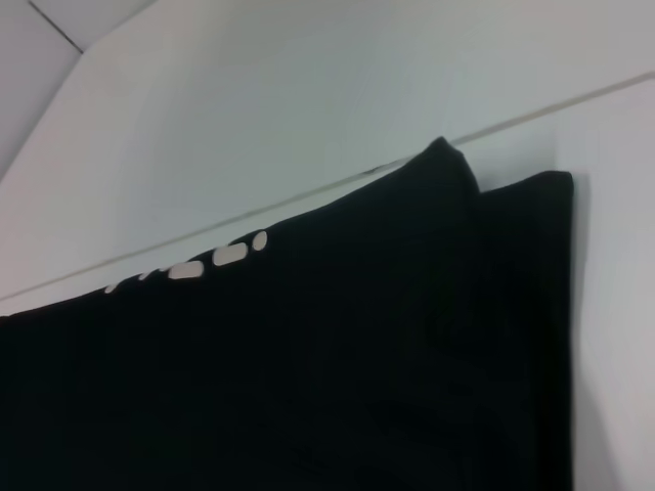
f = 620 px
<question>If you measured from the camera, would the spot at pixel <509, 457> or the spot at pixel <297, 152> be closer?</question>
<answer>the spot at pixel <509, 457></answer>
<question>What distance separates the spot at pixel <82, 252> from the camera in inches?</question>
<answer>23.9 in</answer>
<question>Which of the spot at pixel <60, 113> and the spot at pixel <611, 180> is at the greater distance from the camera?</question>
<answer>the spot at pixel <60, 113></answer>
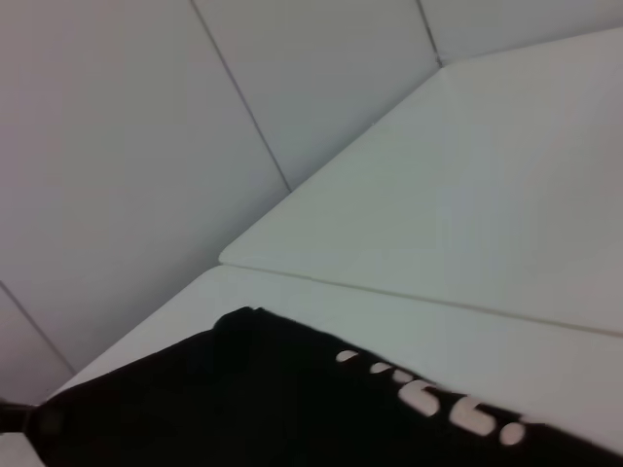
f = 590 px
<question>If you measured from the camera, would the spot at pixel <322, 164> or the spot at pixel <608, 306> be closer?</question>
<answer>the spot at pixel <608, 306></answer>
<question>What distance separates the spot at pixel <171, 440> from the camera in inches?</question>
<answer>18.0 in</answer>
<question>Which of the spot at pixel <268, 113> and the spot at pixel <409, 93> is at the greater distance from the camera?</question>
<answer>the spot at pixel <409, 93></answer>
